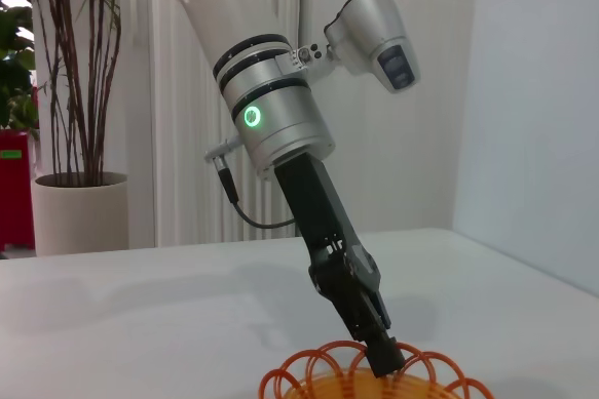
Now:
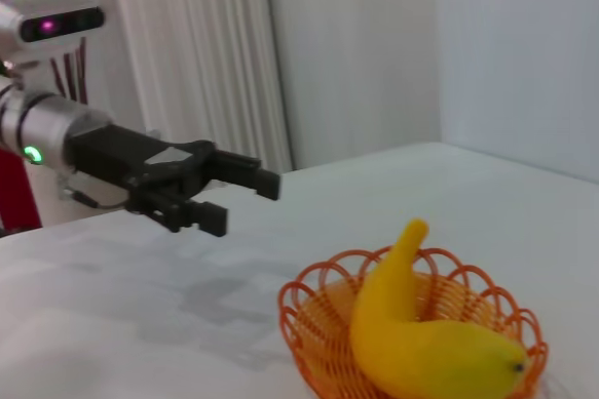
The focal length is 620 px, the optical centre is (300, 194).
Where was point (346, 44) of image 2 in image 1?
[366, 111]
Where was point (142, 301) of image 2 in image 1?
[115, 359]
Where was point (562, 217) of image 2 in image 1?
[571, 331]
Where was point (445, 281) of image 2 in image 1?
[443, 392]
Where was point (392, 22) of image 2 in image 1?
[415, 96]
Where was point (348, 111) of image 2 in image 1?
[359, 176]
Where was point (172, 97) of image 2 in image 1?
[186, 138]
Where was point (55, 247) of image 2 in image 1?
[37, 283]
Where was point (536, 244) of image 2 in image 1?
[542, 358]
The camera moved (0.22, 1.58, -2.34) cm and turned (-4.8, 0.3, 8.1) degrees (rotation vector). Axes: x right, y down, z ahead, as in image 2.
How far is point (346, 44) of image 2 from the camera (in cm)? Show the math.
In image 1: (366, 111)
Lens distortion: small
Without the rotation = (366, 111) rotated by (4.8, -0.3, -8.1) degrees = (347, 49)
Parallax in y = 49 − 44 = 5 px, too small to triangulate
Depth by eye ≈ 140.5 cm
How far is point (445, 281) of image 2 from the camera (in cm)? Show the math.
In image 1: (443, 392)
Lens distortion: small
Without the rotation = (443, 392) rotated by (4.8, -0.3, -8.1) degrees = (459, 315)
Parallax in y = 315 − 281 = 34 px
Pixels from centre = 315 − 194 = 121 px
Depth = (focal length × move down − pixels from centre × move ahead) ÷ parallax = (620 × 1.58 − 121 × (-2.34)) ÷ 34 = (979.6 − (-283.14)) ÷ 34 = 1262.74 ÷ 34 = 37.1 cm
